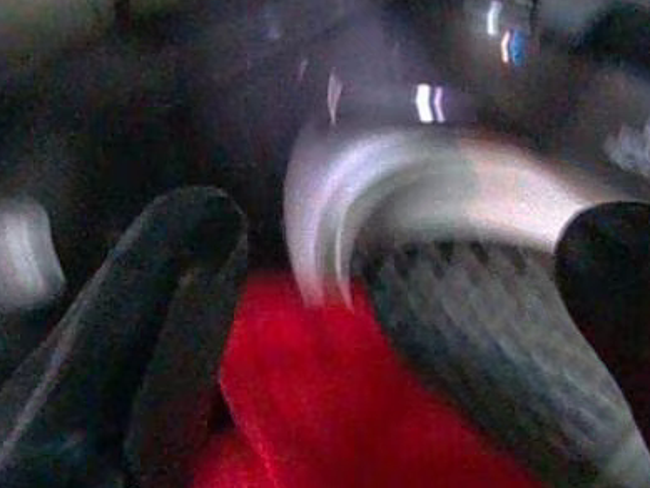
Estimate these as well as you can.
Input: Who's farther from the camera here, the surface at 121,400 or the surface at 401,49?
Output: the surface at 401,49
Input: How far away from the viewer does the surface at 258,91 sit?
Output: 345 mm
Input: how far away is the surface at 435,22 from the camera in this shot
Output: 399 mm
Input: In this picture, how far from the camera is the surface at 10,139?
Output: 218 mm
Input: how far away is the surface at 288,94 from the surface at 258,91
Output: 28 mm
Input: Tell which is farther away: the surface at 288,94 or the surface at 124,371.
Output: the surface at 288,94
